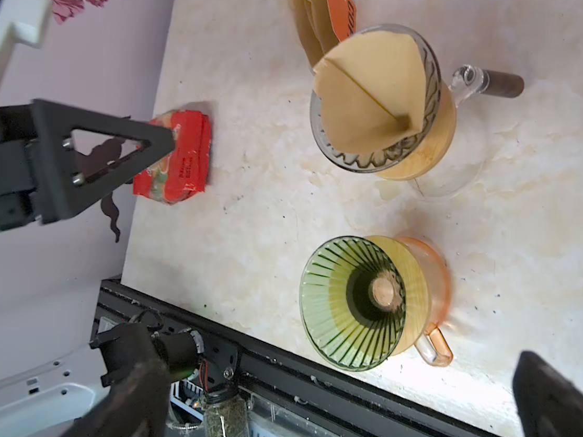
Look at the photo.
The left/right gap between the gripper fingers and the coffee filter at <371, 88> measures 0.031m to the right.
For the arm to point straight at the coffee filter at <371, 88>, its up/down shift in the gripper's own frame is 0.013m up.
